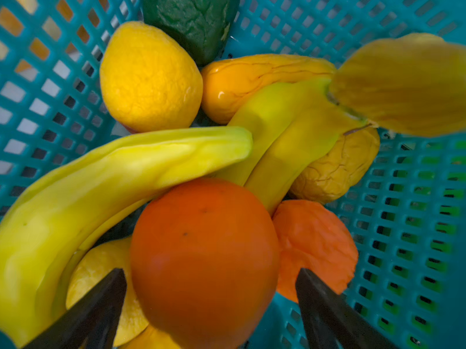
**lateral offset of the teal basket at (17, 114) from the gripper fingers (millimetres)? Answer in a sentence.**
Lining my fingers up with the teal basket at (17, 114) takes a sideways move of 85 millimetres to the left.

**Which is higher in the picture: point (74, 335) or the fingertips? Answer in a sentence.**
The fingertips are higher in the picture.

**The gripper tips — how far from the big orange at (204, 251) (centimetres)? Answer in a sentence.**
The big orange at (204, 251) lies roughly 2.8 centimetres from the fingertips.

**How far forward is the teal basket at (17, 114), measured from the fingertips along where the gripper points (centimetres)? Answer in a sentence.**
The forward offset of the teal basket at (17, 114) from the gripper's fingertips along the approach axis is 2.8 centimetres.

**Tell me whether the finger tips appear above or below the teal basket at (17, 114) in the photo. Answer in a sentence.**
The finger tips appear below the teal basket at (17, 114) in the photo.

